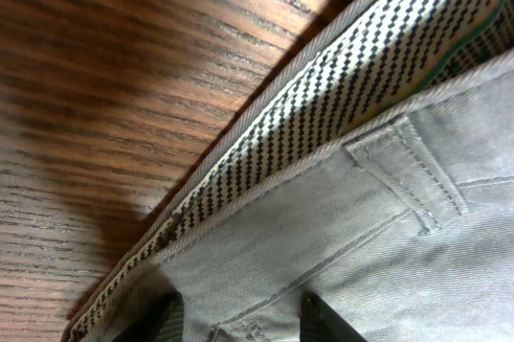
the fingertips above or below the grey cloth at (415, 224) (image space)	Below.
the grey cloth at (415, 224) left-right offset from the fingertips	Right: 5 centimeters.
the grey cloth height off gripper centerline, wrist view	Up: 2 centimeters.
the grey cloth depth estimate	10 centimeters.
